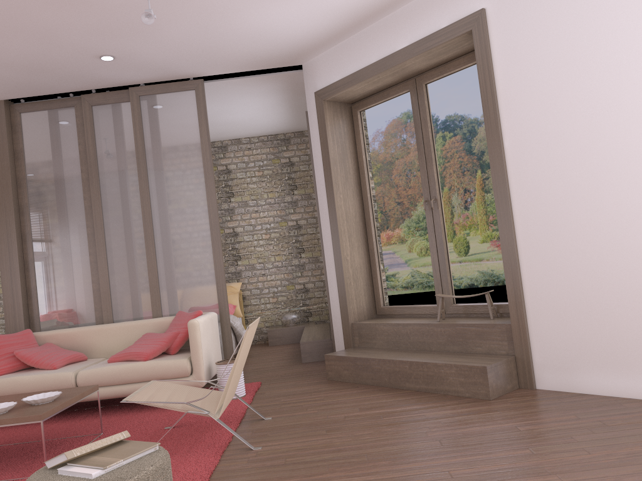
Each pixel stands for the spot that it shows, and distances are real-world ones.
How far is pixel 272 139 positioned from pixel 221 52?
3.43m

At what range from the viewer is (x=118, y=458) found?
2.38 metres

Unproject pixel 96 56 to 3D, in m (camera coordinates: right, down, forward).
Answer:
(-2.07, -1.69, 5.12)

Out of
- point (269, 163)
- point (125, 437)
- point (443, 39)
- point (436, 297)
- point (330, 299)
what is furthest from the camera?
point (269, 163)

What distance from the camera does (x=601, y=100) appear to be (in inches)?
142

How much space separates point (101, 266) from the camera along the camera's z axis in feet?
19.4

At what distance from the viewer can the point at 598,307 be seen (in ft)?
12.2

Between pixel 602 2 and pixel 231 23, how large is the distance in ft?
9.38

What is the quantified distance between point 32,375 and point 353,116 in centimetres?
392

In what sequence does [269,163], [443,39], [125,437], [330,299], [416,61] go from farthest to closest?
[269,163] > [330,299] > [416,61] > [443,39] > [125,437]

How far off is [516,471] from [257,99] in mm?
5447

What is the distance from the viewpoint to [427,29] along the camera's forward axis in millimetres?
4651

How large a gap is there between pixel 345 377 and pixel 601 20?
3461 mm

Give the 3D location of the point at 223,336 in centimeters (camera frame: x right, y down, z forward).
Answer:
(-102, 101, 581)

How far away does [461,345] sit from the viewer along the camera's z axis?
180 inches

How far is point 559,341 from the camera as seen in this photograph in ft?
12.9

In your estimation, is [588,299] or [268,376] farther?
[268,376]

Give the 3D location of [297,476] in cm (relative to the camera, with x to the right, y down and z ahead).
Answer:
(-12, 124, 291)

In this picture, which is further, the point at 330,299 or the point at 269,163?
the point at 269,163

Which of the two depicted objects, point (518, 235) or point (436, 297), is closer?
point (518, 235)

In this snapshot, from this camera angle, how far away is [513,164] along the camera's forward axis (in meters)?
4.13

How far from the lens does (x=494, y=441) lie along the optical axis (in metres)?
3.09

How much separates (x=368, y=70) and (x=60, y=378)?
3.86m
